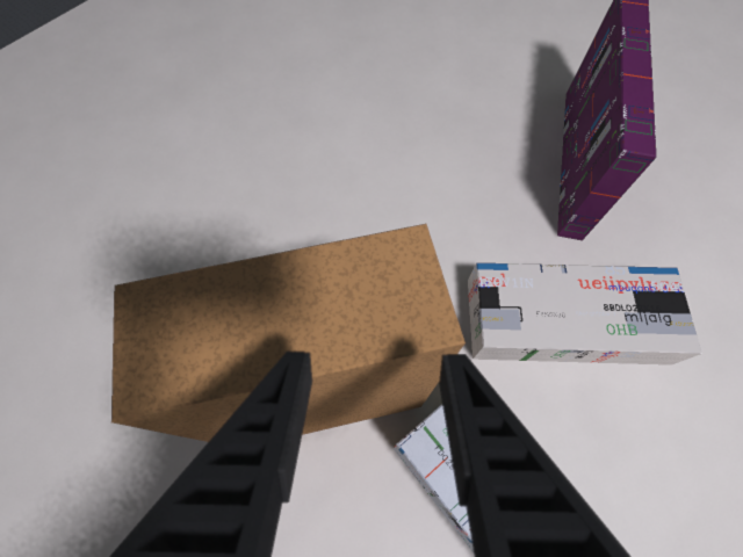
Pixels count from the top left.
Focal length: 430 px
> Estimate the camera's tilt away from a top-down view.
Approximately 24°.
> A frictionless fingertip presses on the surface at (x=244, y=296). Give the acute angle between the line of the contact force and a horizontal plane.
Approximately 90°.
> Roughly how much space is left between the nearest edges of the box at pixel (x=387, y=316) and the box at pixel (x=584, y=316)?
Approximately 4.4 centimeters.
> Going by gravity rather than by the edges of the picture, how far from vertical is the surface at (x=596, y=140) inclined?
Approximately 0°.
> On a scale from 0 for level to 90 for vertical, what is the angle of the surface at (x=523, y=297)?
Approximately 0°.
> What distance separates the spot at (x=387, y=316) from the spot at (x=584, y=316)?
Approximately 18.8 centimeters.
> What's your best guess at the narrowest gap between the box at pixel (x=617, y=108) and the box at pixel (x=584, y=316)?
Approximately 3.7 centimeters.
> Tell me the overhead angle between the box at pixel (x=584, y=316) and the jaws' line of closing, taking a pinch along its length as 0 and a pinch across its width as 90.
Approximately 1°.
